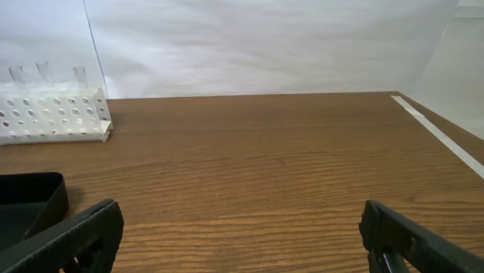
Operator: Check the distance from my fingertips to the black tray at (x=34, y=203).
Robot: about 0.346 meters
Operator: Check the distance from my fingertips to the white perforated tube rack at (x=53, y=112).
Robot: about 0.449 meters
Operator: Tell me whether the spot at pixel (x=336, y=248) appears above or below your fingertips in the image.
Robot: below
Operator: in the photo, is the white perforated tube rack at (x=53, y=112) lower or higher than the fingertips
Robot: higher
